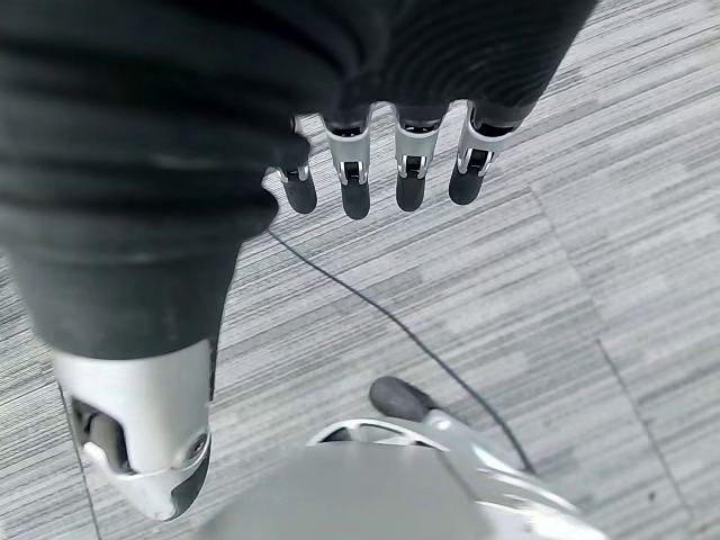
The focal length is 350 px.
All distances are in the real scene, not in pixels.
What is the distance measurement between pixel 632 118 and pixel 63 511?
45.54 inches

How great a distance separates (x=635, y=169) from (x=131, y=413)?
0.753m

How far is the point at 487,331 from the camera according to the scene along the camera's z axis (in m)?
0.559

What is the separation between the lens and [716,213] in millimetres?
550

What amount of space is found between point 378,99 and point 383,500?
7.88 inches

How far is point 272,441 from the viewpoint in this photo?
1.893ft

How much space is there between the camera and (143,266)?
4.9 cm

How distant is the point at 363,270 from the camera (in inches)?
23.70

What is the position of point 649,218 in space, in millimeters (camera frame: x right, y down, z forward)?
(483, -106, 559)

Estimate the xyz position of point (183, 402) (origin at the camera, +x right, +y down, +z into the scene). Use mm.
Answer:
(-32, 23, 71)

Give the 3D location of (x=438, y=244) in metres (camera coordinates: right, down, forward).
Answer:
(0.159, -0.070, 0.592)

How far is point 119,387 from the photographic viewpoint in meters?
0.061

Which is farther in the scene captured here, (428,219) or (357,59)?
(428,219)

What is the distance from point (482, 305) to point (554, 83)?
409 millimetres

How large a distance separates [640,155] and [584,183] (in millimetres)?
103

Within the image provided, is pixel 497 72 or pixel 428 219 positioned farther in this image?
pixel 428 219

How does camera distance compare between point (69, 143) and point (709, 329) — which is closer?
point (69, 143)

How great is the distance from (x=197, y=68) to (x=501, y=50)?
0.055m

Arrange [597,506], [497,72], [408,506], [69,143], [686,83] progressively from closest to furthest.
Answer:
[69,143], [497,72], [408,506], [597,506], [686,83]

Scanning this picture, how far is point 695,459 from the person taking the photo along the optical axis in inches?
19.55

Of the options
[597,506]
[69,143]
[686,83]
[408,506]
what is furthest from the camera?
[686,83]

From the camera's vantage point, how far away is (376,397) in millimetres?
560

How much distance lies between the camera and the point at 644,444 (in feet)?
1.666
